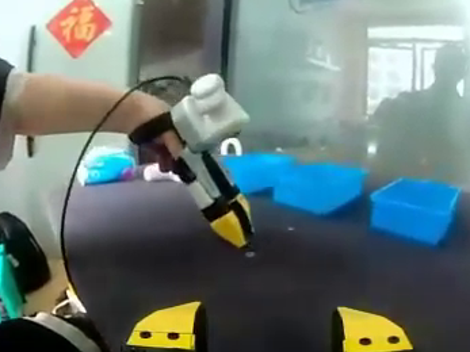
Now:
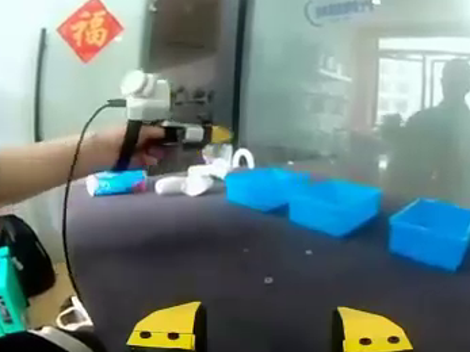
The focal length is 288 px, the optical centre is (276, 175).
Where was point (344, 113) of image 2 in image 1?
[334, 101]
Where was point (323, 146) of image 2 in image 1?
[312, 134]
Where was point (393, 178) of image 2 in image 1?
[382, 162]
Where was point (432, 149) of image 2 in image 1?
[419, 133]
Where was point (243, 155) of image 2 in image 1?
[231, 143]
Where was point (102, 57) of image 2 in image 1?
[91, 51]
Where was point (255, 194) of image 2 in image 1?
[242, 178]
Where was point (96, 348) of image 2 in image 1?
[91, 334]
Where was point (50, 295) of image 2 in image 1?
[46, 291]
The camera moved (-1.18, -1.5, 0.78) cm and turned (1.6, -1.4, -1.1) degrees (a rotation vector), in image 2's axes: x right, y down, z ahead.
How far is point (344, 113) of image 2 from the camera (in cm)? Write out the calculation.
In image 1: (334, 101)
Lens distortion: small
Without the rotation = (334, 101) rotated by (-1.6, 1.4, 1.1) degrees = (342, 110)
Shift in y = 110 − 113 = -3 px, too small to triangulate
Estimated depth ≈ 79.4 cm
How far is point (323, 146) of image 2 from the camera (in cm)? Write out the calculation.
In image 1: (312, 134)
Lens distortion: small
Without the rotation = (312, 134) rotated by (-1.6, 1.4, 1.1) degrees = (320, 143)
Shift in x = 320 − 323 = -3 px, too small to triangulate
Estimated depth ≈ 86.0 cm
